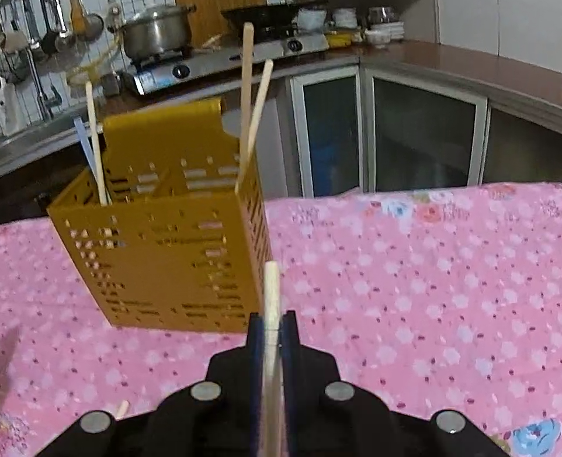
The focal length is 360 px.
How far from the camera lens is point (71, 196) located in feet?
0.838

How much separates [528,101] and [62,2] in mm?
1621

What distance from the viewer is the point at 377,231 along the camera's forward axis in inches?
14.65

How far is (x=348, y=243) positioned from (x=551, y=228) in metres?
0.252

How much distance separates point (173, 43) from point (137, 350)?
1094mm

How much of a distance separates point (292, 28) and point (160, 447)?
145.4 centimetres

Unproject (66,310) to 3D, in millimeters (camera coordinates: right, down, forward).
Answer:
(-221, 84, 317)

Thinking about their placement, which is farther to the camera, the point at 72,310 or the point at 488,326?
the point at 72,310

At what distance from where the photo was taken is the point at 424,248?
0.342 m

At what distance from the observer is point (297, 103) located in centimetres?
120.1

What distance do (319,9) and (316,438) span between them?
1809 millimetres

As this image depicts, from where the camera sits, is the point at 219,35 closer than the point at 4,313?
No

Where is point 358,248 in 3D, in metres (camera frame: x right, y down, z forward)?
(0.078, 0.020, 0.355)

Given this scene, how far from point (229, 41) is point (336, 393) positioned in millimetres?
1429

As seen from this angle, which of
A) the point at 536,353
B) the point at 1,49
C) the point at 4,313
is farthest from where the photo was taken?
the point at 1,49

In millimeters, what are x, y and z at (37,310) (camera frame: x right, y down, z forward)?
(-262, 89, 316)

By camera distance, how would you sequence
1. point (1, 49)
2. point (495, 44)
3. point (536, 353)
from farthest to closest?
point (495, 44) → point (1, 49) → point (536, 353)

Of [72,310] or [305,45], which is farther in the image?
[305,45]

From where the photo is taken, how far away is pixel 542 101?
685 mm

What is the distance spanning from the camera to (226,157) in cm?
27.8

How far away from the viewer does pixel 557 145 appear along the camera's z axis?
725mm

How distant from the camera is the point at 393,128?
1.279 meters

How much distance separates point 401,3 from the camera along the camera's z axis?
4.941 ft
